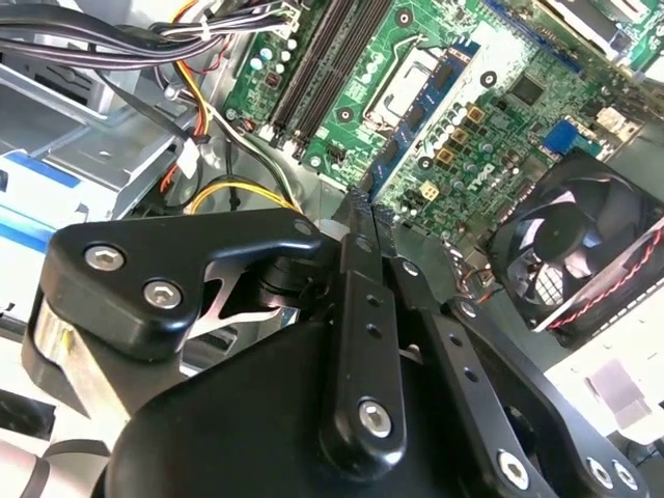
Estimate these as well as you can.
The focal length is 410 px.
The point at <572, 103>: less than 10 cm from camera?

nope

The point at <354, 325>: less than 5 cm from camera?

nope

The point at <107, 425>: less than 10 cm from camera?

yep

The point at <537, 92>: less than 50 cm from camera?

yep

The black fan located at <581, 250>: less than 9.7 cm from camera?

nope

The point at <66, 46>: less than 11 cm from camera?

nope

